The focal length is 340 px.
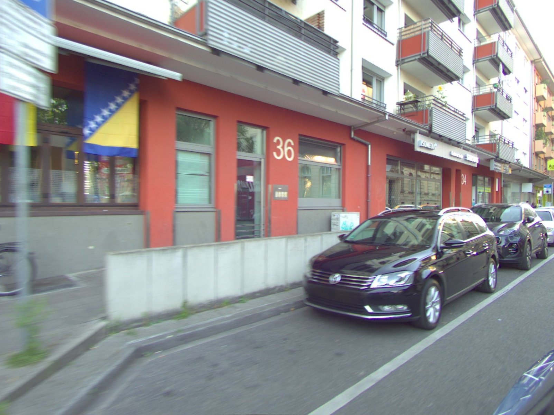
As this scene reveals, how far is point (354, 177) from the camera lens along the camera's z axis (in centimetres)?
1186

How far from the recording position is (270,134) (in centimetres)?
892

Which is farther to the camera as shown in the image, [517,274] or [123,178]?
[517,274]

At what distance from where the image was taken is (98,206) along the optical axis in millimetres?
6189

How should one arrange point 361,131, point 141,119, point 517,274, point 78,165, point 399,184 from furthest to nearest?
point 399,184 → point 361,131 → point 517,274 → point 141,119 → point 78,165

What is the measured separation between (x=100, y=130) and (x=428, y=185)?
194 ft

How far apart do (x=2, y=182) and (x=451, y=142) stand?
15.6 m

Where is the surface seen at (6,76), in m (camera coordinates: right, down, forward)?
(-2.20, -1.03, 2.67)

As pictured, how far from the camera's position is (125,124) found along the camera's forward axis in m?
5.97

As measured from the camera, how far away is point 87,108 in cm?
552

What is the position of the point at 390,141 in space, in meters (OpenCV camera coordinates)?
(4.36, -2.47, 13.56)

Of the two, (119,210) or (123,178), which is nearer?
(119,210)

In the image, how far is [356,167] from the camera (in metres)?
11.9

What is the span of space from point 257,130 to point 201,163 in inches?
88.9

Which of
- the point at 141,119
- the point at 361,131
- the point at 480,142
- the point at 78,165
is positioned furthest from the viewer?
the point at 480,142

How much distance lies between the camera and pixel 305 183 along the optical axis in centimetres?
1278

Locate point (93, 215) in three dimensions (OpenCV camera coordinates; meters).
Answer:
(-3.26, 0.14, 5.92)

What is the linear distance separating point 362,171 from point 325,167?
135cm

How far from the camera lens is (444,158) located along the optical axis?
1771 cm

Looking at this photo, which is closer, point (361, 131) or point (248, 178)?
point (248, 178)

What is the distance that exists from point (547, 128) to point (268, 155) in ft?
148

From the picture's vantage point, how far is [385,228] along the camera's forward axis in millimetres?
6616

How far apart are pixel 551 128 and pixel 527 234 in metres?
42.1
